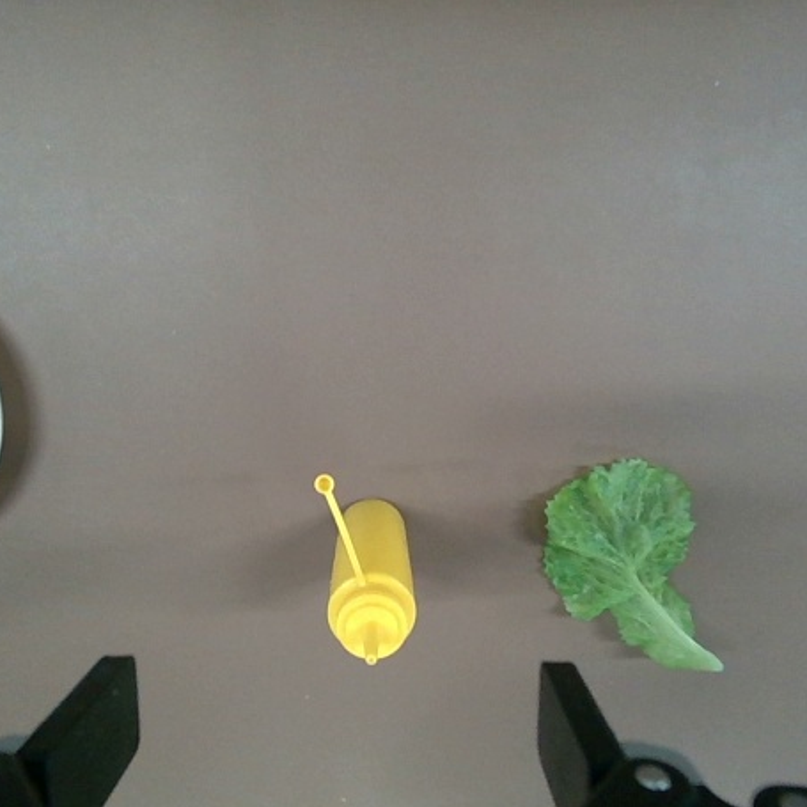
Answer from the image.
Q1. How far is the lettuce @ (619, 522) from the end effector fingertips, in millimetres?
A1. 372 millimetres

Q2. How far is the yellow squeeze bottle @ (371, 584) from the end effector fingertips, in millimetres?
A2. 204 millimetres

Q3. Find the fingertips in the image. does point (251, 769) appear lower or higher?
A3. lower

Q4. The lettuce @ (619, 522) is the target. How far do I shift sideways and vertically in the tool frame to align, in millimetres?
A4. right: 179 millimetres, then down: 46 millimetres

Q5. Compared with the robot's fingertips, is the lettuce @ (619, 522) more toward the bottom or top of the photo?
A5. top

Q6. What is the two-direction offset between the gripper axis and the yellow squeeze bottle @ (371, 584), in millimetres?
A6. right: 3 millimetres, then down: 47 millimetres

